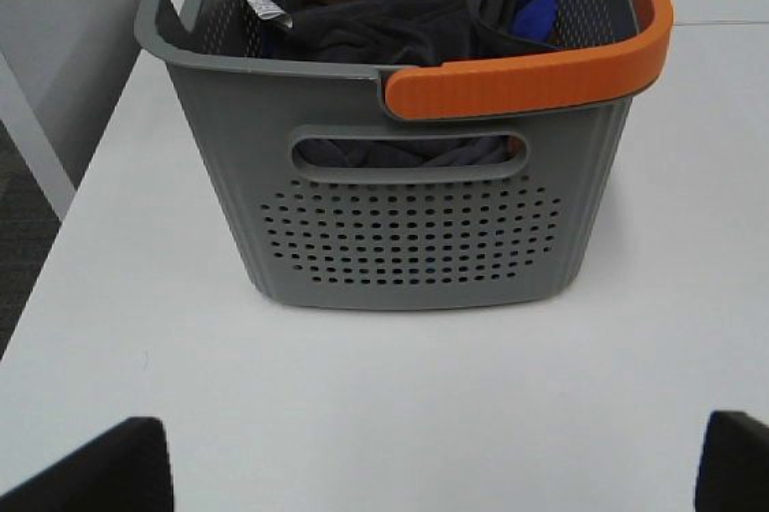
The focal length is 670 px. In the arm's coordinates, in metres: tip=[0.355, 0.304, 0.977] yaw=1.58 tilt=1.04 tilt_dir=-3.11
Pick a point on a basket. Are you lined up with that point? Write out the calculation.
Basket: at (411, 249)
Spot straight below the gripper: below the picture
Error right in the picture ≈ -0.016 m
Error up in the picture ≈ 0.217 m
Picture right, in the arm's axes = (cos(yaw), sin(yaw)) = (cos(1.58), sin(1.58)) = (-0.009, 1.000)
Picture up, in the arm's axes = (-sin(yaw), cos(yaw)) = (-1.000, -0.009)
Move = error right × picture right + error up × picture up = -0.016 × (-0.009, 1.000) + 0.217 × (-1.000, -0.009) = (-0.217, -0.018) m
Goal = tip + move = (0.355, 0.304) + (-0.217, -0.018) = (0.138, 0.286) m
Length of the move = √((-0.217)² + (-0.018)²) = 0.218 m
Lined up (within 0.02 m)? 0.218 ≥ 0.02, so no
